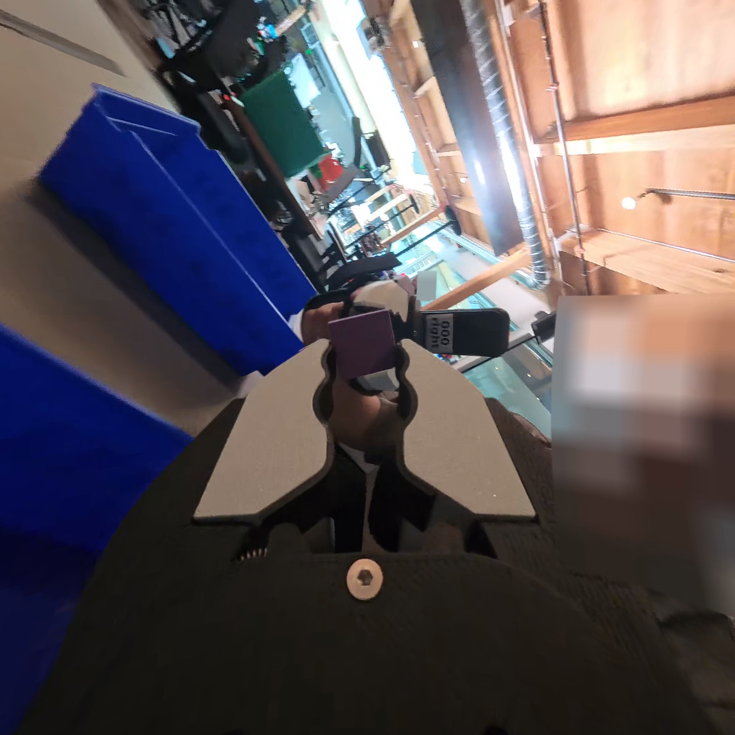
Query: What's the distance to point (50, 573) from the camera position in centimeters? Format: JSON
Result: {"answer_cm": 16}
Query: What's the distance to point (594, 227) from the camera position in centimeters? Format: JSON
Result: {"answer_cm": 397}
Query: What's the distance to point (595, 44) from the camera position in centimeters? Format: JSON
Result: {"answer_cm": 274}
